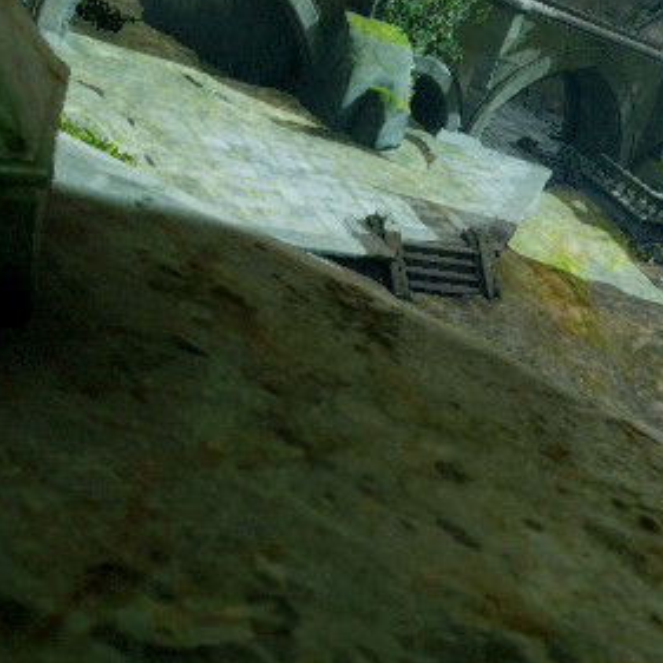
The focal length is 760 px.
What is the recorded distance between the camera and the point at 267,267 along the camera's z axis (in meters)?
0.91

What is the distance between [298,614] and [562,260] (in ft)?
85.2

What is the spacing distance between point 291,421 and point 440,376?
21 cm

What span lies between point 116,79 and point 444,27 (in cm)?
1081

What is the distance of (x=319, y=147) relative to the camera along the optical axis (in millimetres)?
23209

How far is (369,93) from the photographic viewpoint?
24.7m

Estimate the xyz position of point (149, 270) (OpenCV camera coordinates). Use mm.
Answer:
(-181, -56, 825)

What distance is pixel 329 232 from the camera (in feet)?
60.5

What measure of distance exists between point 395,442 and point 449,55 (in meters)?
28.2

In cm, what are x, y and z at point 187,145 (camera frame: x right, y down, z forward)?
(-337, -439, 2000)

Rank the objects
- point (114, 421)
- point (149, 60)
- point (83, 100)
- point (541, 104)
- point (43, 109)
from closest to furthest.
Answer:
point (114, 421) < point (43, 109) < point (83, 100) < point (149, 60) < point (541, 104)

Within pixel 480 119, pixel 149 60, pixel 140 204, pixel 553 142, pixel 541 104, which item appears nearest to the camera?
pixel 140 204

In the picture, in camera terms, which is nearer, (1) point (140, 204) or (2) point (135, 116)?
(1) point (140, 204)

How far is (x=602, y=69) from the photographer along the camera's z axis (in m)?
29.5

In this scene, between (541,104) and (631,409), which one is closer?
(631,409)

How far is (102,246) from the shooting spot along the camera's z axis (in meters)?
0.84

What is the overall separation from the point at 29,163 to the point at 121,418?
0.65 feet

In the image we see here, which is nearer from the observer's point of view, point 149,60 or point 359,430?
point 359,430

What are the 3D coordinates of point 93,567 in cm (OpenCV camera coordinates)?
(-15, 15, 49)

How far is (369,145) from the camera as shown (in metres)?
24.7

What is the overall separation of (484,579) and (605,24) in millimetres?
36399

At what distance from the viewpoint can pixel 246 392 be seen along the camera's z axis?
2.29 feet

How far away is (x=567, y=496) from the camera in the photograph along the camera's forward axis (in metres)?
0.71
